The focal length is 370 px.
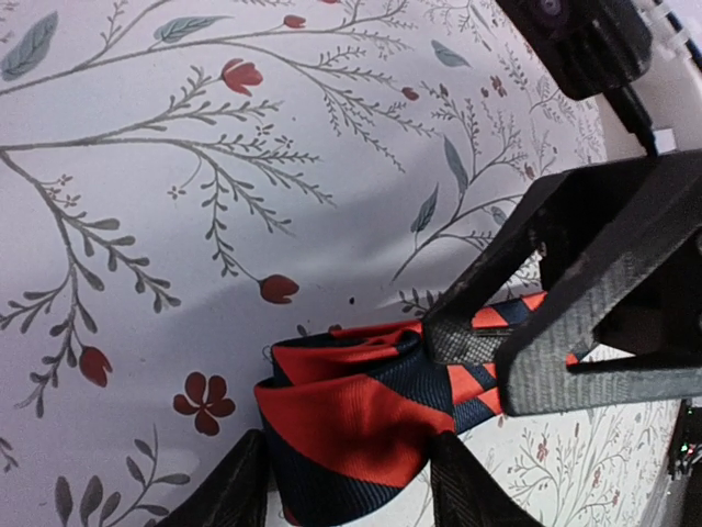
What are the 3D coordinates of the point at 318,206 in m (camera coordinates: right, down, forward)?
(-0.010, -0.017, 0.122)

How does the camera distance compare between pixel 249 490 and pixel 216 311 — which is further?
pixel 216 311

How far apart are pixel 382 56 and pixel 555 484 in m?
0.252

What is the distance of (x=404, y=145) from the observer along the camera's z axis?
150mm

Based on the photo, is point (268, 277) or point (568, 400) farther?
point (268, 277)

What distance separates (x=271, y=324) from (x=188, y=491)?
5.5 cm

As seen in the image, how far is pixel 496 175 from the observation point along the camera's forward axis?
0.603 ft

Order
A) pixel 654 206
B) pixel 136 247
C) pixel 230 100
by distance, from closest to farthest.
pixel 654 206
pixel 136 247
pixel 230 100

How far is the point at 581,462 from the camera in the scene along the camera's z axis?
190 mm

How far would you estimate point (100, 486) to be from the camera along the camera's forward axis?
0.070 m

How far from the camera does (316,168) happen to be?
0.409 ft

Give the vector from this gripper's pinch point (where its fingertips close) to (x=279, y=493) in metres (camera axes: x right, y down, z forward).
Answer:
(-0.021, 0.018, 0.002)

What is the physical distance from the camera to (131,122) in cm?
9.4

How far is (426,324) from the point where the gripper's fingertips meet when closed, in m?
0.040

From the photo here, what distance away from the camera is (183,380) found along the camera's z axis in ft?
0.293

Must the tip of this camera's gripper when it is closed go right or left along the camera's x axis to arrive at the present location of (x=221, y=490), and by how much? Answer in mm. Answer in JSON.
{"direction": "left", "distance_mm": 26}

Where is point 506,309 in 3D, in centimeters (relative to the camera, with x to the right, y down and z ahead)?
(7.2, 2.3, 15.9)

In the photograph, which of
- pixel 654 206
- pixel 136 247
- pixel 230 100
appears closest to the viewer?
pixel 654 206

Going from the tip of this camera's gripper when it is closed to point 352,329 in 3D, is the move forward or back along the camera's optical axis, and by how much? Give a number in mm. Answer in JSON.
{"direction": "forward", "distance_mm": 19}

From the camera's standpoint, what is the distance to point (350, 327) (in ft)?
0.392

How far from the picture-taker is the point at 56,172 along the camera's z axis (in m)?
0.080

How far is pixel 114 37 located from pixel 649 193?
16.2 centimetres

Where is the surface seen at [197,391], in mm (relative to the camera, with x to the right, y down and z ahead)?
(-40, 36, 91)

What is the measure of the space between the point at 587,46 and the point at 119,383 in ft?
0.524

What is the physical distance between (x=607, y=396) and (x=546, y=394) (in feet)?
0.057

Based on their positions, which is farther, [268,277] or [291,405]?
[268,277]

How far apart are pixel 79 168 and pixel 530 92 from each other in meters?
0.281
